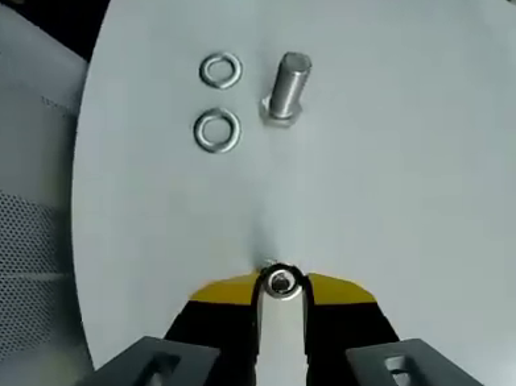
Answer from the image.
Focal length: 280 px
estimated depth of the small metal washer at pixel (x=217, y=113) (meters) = 0.213
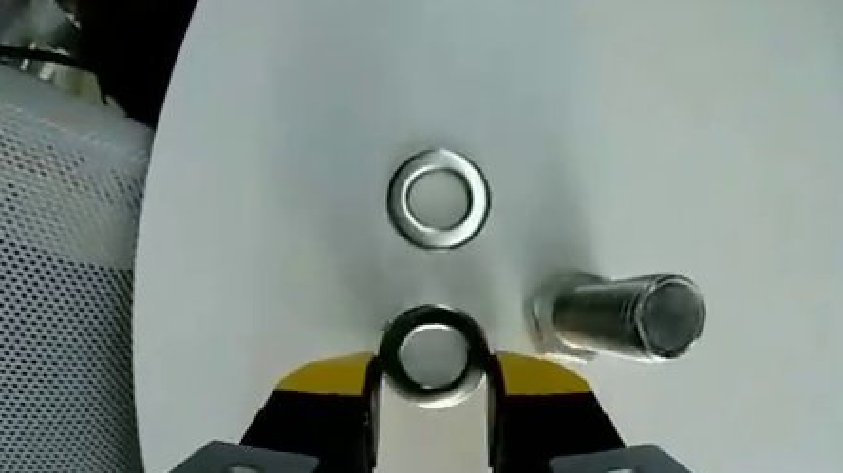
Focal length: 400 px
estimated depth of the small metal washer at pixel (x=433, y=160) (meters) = 0.146
